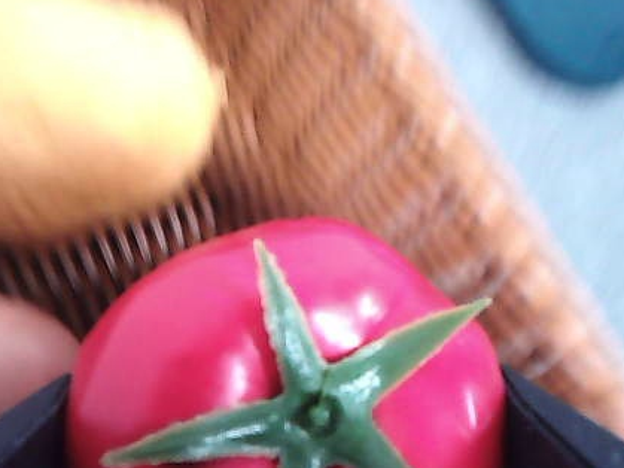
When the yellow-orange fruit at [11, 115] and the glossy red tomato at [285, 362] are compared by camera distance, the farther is the yellow-orange fruit.
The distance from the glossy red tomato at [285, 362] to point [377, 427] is 18 mm.
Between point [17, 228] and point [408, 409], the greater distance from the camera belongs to point [17, 228].
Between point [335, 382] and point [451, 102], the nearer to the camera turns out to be point [335, 382].
